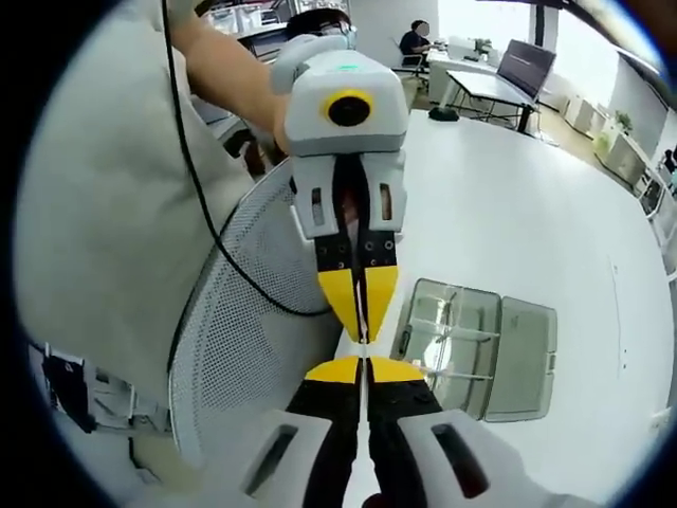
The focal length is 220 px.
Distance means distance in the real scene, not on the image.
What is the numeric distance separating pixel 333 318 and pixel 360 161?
25.2 centimetres

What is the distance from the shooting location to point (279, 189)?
0.27 metres

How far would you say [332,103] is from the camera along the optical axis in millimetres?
92

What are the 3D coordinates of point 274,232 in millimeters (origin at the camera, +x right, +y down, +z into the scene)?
(-101, -34, 272)

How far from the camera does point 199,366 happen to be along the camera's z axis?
0.562 ft

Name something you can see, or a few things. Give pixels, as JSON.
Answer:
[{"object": "clear guide fixture", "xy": [476, 348]}, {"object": "grey mesh chair", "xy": [254, 348]}, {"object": "divider", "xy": [362, 348]}, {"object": "black cable", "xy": [226, 255]}]

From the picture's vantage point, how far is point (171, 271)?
156 millimetres

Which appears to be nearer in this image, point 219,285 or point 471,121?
point 219,285

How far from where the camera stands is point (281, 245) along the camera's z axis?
0.28 m

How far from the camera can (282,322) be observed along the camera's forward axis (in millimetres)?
275

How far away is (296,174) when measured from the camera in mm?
140

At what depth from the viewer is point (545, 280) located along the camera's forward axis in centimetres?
27.9

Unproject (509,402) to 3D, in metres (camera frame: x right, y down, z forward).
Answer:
(0.190, 0.176, 0.180)

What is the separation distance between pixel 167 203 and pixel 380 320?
207mm

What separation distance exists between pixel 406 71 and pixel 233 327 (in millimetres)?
5021

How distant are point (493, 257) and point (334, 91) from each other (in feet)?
1.12

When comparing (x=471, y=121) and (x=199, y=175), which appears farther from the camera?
(x=471, y=121)

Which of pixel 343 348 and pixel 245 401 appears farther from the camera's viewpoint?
pixel 343 348
